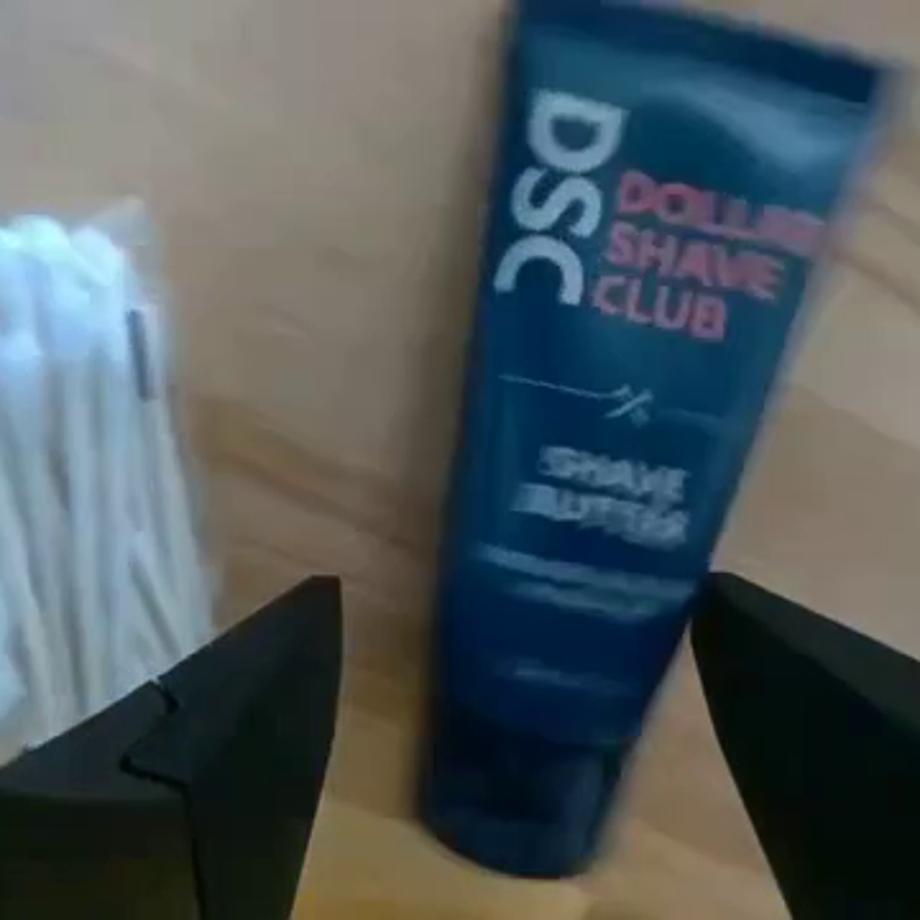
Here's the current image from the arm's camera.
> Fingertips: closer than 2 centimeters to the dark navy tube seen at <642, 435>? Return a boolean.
False
